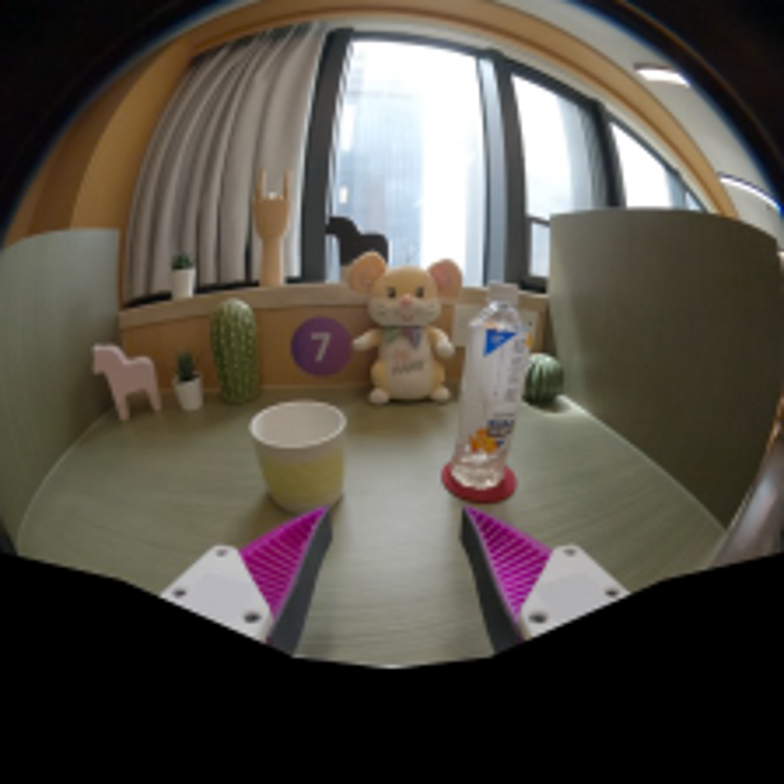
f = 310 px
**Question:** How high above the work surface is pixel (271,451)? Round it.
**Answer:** 0.08m.

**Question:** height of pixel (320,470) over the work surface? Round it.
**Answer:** 0.06m.

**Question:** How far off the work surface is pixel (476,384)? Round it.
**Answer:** 0.12m.

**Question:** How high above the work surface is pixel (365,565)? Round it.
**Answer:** 0.00m.

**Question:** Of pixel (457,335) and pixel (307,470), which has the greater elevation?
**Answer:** Pixel (457,335).

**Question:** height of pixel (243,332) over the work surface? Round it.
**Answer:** 0.13m.

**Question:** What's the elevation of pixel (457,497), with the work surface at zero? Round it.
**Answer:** 0.00m.

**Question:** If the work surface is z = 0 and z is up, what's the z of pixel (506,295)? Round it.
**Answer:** 0.21m.

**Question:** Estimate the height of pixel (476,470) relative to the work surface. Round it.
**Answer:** 0.03m.

